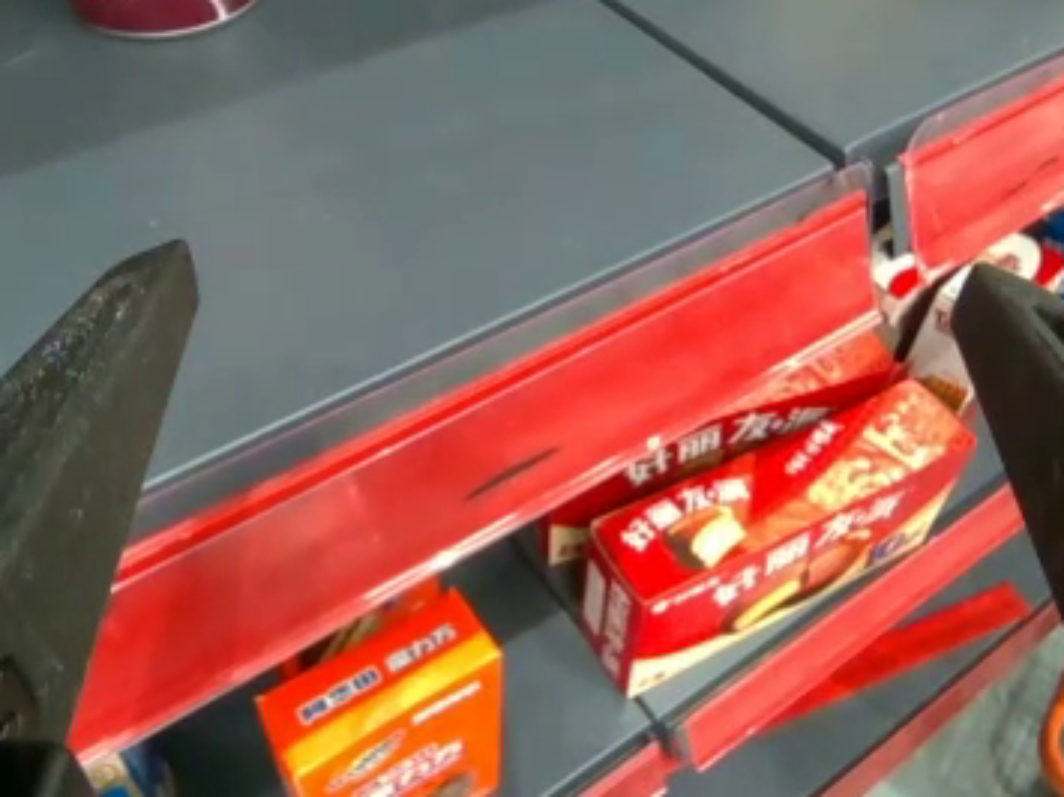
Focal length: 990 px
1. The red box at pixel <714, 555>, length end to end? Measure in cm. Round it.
roughly 25 centimetres
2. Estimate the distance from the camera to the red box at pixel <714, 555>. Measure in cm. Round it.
roughly 53 centimetres
